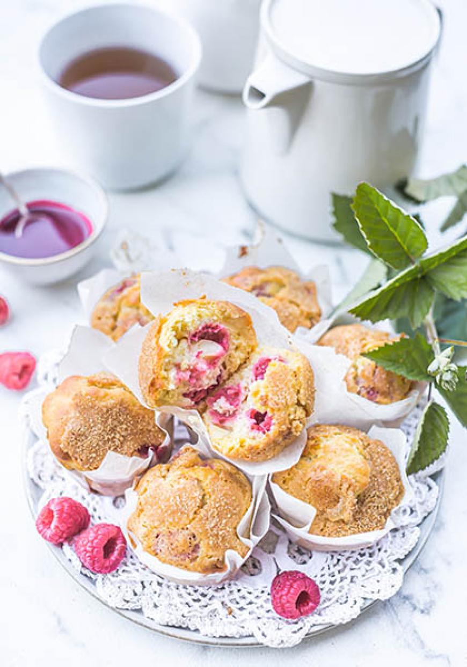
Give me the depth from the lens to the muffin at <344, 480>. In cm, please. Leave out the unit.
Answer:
64.3
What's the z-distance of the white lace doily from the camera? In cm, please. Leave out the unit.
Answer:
66.1
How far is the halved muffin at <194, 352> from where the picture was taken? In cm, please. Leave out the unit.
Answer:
64.0
